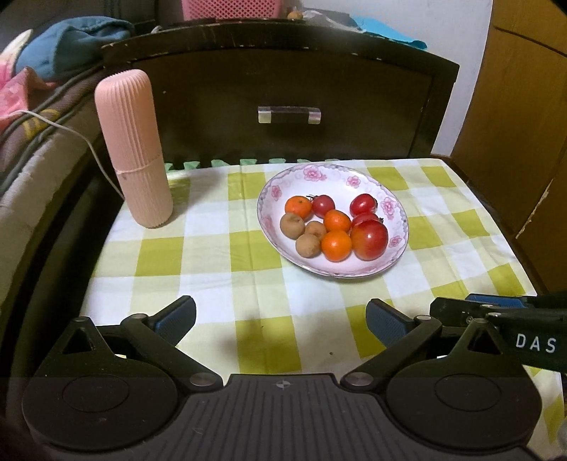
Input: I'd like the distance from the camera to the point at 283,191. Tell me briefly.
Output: About 33.7 centimetres from the camera.
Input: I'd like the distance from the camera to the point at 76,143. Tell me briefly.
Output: About 24.7 centimetres from the camera.
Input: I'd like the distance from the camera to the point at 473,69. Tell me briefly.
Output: About 59.7 centimetres from the camera.
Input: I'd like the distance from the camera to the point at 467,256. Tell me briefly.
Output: About 30.3 centimetres from the camera.
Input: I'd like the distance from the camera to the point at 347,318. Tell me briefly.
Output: About 25.1 centimetres from the camera.
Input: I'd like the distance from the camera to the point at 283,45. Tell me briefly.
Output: About 27.8 centimetres from the camera.
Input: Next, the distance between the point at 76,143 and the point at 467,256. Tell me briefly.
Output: Looks like 54.5 centimetres.
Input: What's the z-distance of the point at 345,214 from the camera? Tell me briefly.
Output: It's 30.5 centimetres away.
